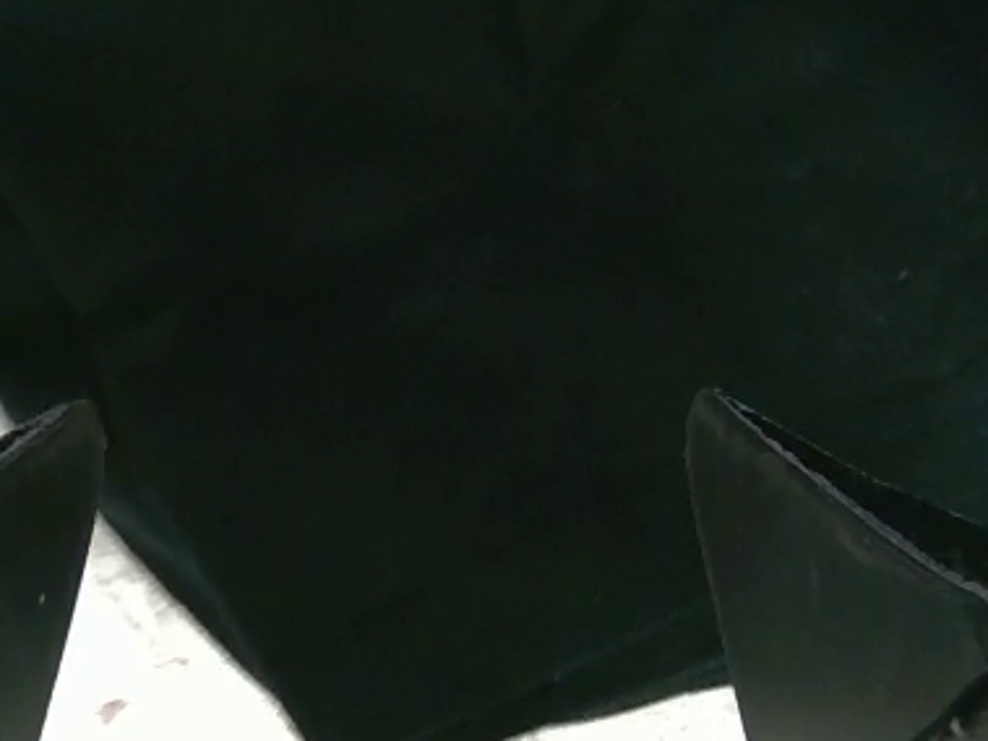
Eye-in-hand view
**am I lined up on the black cloth at (x=376, y=79) to within 50 millimetres
Yes or no?**
Yes

**Given the gripper's current pointing direction, how far ahead of the fingertips is the black cloth at (x=376, y=79)?**
55 millimetres

